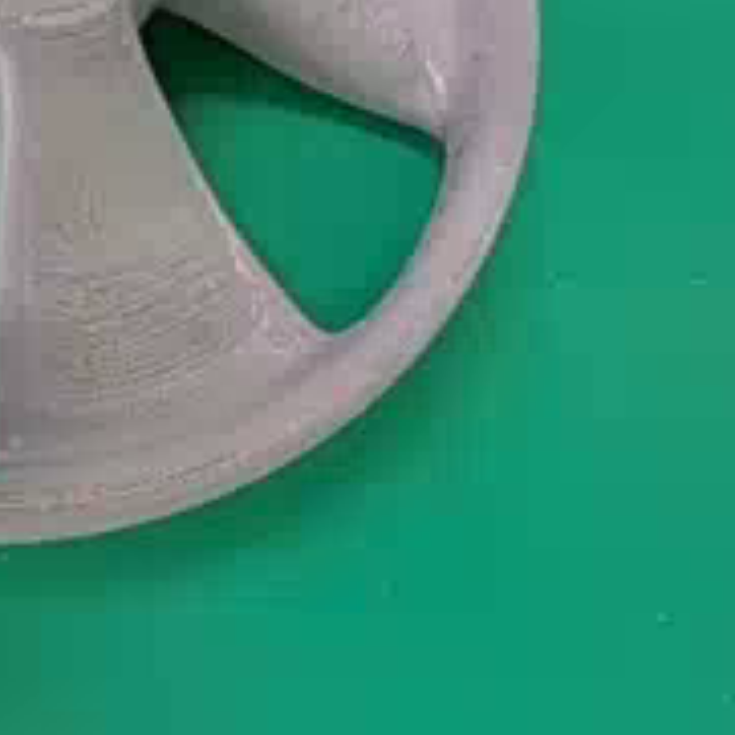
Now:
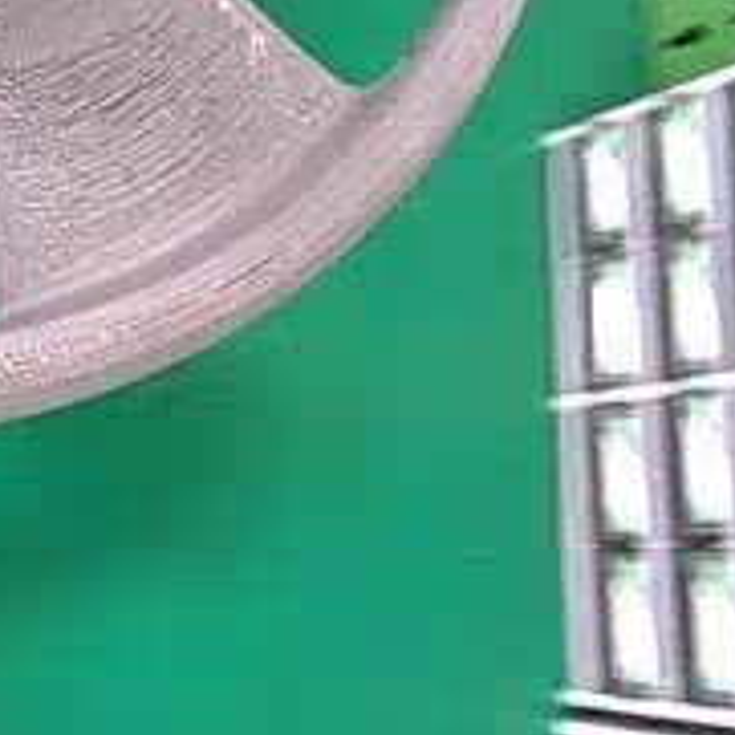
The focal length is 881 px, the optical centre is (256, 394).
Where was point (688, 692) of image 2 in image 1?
out of view
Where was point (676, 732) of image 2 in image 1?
out of view
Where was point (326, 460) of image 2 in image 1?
out of view
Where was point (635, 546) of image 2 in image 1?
out of view
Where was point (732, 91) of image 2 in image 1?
out of view
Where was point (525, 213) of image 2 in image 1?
out of view
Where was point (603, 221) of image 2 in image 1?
out of view
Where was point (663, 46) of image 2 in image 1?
out of view
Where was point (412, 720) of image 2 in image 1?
out of view
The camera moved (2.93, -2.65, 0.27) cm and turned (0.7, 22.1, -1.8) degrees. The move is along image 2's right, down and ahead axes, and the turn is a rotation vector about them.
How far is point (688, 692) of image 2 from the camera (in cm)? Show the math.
Same point in image 1: out of view, so can't triangulate
Depth by eye ~ 40.3 cm
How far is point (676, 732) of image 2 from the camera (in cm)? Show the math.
Same point in image 1: out of view, so can't triangulate
Depth by eye ~ 40.4 cm
